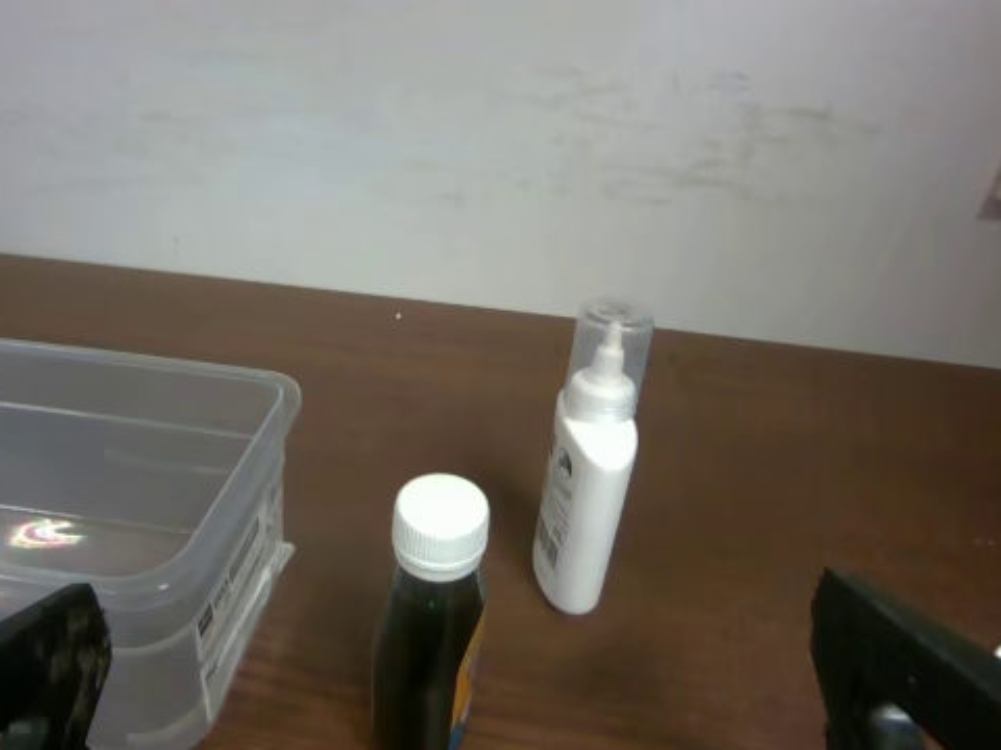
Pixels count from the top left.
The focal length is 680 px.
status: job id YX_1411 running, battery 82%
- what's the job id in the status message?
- the job id is YX_1411.
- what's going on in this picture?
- a clear plastic bin, a dark bottle and a white squeeze bottle are standing on a brown wooden surface in front of a pale, scuffed wall, with dark gripper parts at the edges.
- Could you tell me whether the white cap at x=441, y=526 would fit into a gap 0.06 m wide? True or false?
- true
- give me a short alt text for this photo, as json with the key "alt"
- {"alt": "two bottles and a clear plastic bin on a brown wooden tabletop, seen from a gripper camera"}
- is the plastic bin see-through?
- yes, it's clear plastic
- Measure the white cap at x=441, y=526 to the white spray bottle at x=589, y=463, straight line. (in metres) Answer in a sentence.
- That's roughly 0.096 m.
